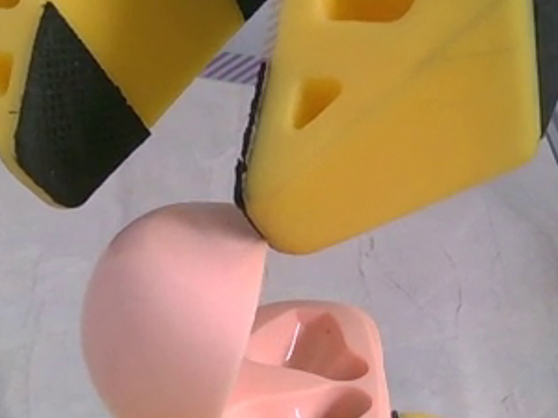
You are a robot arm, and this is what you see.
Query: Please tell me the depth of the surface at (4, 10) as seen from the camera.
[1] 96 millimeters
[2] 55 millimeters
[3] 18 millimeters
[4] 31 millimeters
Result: 1
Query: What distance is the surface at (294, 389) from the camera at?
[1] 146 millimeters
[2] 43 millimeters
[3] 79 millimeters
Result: 3
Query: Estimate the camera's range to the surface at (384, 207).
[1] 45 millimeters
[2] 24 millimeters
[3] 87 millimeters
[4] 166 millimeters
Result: 3
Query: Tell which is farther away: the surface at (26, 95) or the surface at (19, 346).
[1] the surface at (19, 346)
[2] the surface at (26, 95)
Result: 1
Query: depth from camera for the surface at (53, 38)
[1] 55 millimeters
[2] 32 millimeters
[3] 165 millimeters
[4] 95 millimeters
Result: 4
